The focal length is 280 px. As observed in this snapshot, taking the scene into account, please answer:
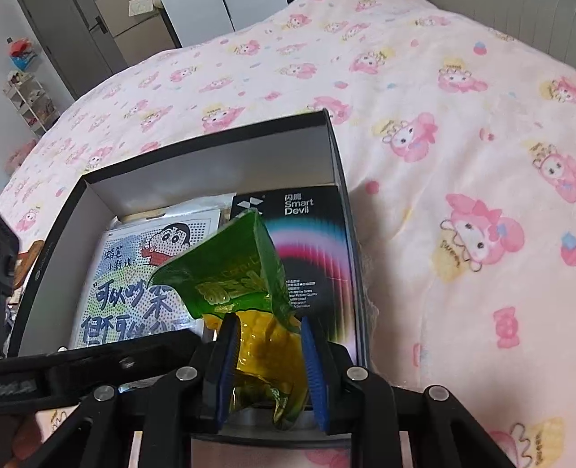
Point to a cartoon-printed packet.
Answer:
(129, 288)

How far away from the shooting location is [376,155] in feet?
0.977

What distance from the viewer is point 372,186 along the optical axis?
27.2cm

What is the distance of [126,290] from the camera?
229 mm

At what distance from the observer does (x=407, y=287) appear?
201mm

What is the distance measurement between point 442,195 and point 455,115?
5.37 inches

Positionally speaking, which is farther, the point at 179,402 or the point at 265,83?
the point at 265,83

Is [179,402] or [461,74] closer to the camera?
[179,402]

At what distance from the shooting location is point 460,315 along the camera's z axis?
0.171 m

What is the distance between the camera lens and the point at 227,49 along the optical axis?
68.5cm

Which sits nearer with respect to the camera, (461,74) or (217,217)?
(217,217)

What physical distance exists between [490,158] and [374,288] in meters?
0.192

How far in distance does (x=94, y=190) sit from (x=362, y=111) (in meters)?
0.374

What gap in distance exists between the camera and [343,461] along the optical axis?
14.4cm

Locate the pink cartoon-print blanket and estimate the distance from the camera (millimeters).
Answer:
[474,167], 229 millimeters

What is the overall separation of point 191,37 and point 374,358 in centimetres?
203.2

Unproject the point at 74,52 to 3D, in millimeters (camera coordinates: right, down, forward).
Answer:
(-1997, -1818, 1618)

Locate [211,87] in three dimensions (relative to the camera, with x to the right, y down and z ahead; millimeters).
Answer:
(-167, -337, 553)

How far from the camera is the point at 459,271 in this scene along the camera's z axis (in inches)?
7.43
